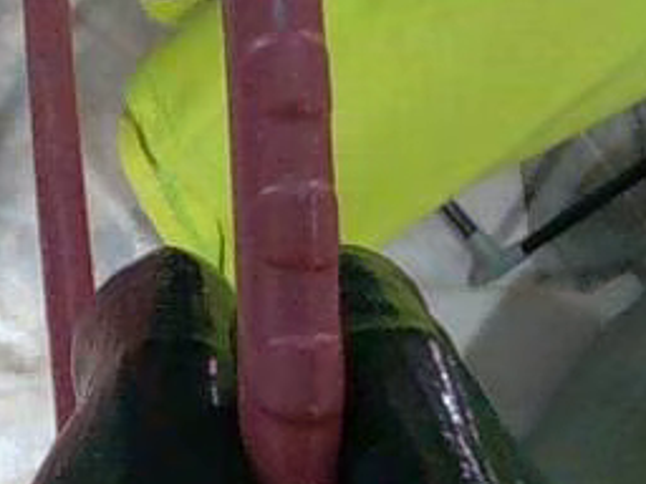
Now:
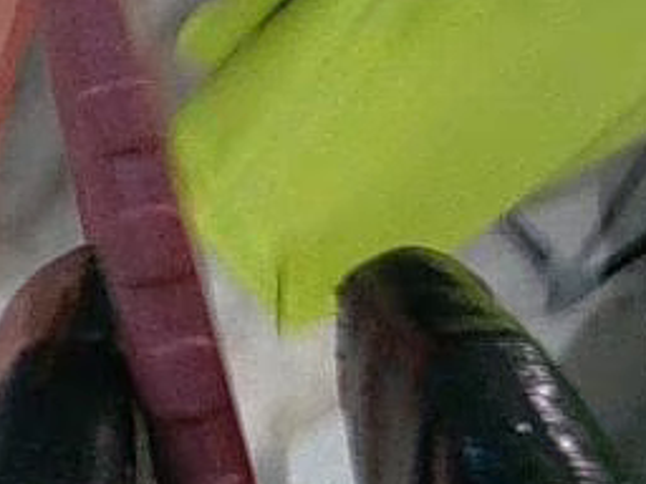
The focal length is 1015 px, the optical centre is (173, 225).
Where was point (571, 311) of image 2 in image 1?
[492, 287]
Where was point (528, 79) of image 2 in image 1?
[488, 50]
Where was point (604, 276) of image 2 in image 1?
[524, 253]
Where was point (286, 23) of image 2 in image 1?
out of view
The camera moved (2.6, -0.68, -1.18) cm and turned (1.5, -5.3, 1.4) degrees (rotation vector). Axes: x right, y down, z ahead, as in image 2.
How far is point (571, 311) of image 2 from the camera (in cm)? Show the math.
Same point in image 1: (492, 287)
Lens distortion: small
Corrected for the turn = (492, 287) rotated by (-1.5, 5.3, -1.4) degrees = (601, 307)
Disparity in x = 601 - 571 = 30 px
Pixels from centre = 601 - 173 = 428 px
Depth = (focal length × move right - pixels from centre × move ahead) / disparity = (1015 × 2.6 - 428 × (-1.18)) / 30 = (2639 - (-505.04)) / 30 = 3144.04 / 30 = 104.8 cm
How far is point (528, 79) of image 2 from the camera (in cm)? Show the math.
Same point in image 1: (488, 50)
Lens distortion: small
Corrected for the turn = (488, 50) rotated by (-1.5, 5.3, -1.4) degrees = (588, 63)
Disparity in x = 588 - 528 = 60 px
Pixels from centre = 588 - 173 = 415 px
Depth = (focal length × move right - pixels from centre × move ahead) / disparity = (1015 × 2.6 - 415 × (-1.18)) / 60 = (2639 - (-489.7)) / 60 = 3128.7 / 60 = 52.1 cm
